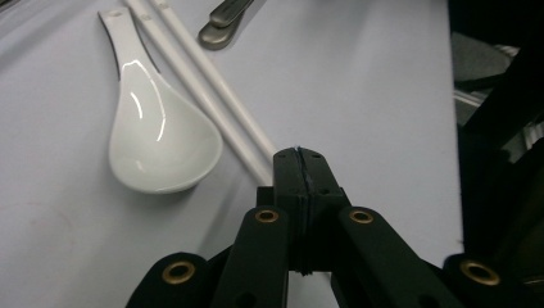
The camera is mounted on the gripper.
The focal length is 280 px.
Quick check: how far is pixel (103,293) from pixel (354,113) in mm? 143 millimetres
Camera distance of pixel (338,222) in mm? 68 millimetres
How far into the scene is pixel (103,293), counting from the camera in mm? 98 millimetres
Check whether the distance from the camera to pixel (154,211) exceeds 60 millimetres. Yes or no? yes
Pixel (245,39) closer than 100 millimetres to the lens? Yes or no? no
